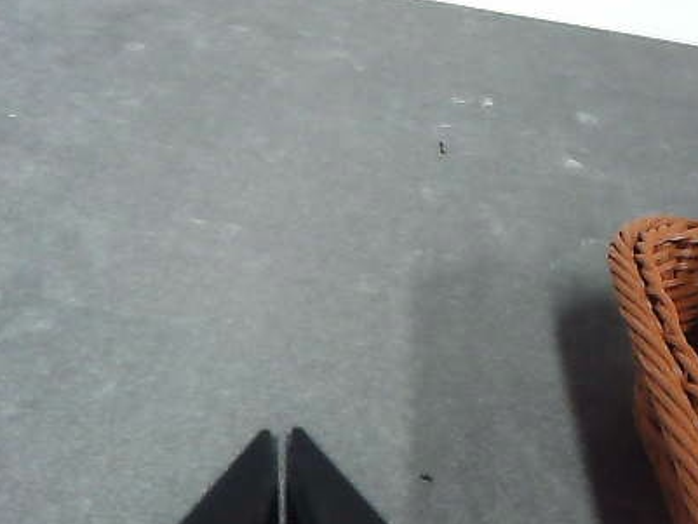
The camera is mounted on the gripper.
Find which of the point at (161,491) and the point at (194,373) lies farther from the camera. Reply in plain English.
Out of the point at (161,491) and the point at (194,373), the one further from the camera is the point at (194,373).
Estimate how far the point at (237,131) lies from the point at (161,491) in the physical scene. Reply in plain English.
From the point at (161,491) to the point at (237,131) it is 25.4 cm.
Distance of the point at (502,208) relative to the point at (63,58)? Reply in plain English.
A straight line from the point at (63,58) to the point at (502,208) would be 29.1 cm long.
